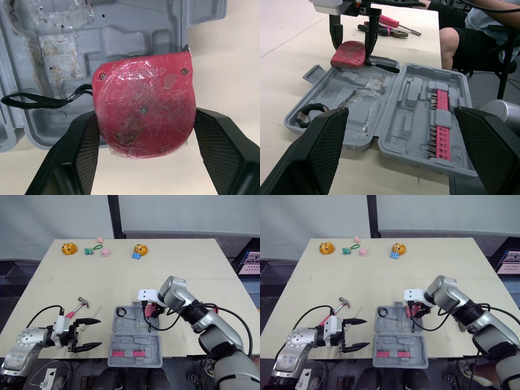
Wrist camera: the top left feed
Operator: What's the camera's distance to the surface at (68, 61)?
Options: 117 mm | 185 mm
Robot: 117 mm
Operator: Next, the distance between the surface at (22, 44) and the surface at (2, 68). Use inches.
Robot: 0.8 in
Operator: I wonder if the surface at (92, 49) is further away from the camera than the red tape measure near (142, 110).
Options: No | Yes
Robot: Yes
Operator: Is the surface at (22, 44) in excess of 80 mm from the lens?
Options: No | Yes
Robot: Yes
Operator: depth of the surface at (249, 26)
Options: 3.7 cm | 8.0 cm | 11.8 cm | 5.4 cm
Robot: 11.8 cm
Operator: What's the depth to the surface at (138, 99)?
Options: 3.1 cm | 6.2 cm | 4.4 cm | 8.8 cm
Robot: 8.8 cm
